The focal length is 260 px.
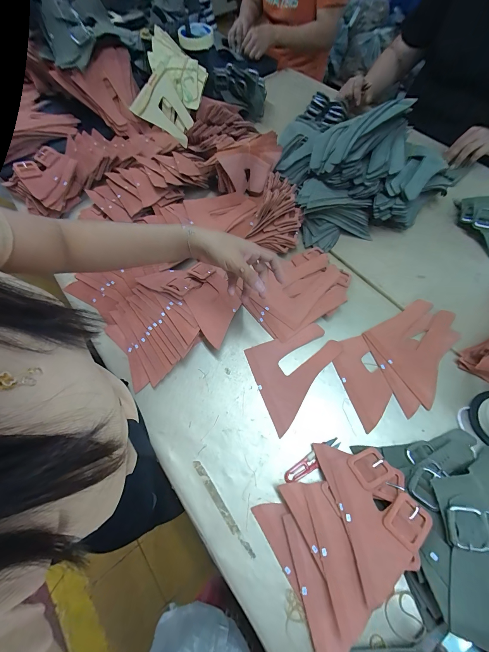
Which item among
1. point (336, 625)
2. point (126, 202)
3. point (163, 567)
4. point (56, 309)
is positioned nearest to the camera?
point (56, 309)

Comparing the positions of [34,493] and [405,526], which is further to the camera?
[405,526]

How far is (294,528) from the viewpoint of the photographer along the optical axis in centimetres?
36.5

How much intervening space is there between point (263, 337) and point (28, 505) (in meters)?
0.396

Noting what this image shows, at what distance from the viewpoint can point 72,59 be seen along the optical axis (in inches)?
26.19

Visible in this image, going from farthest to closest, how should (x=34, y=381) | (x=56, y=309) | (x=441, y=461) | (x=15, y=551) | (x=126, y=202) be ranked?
(x=126, y=202) > (x=441, y=461) > (x=56, y=309) > (x=34, y=381) > (x=15, y=551)

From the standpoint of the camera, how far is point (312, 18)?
0.896m

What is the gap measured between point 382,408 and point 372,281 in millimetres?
260

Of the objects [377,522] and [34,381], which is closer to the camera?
[34,381]

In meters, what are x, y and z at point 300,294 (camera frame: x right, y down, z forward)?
(0.114, -0.064, 0.525)

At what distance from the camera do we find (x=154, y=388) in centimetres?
46.9

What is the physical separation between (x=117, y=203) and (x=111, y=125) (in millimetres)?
310

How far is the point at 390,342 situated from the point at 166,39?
0.865 meters

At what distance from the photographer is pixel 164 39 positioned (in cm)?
62.4

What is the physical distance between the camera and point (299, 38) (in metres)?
1.017

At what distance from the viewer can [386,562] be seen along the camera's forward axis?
0.322 metres

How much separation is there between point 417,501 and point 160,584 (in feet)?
3.157

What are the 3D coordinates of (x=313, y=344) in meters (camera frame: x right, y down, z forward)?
(0.131, 0.036, 0.492)

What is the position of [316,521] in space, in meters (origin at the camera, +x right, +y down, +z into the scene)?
(0.098, 0.266, 0.355)

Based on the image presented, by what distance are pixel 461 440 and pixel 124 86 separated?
1138mm

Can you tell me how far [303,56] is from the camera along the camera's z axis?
1067 millimetres

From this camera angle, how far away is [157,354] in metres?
0.481

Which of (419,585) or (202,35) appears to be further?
(202,35)
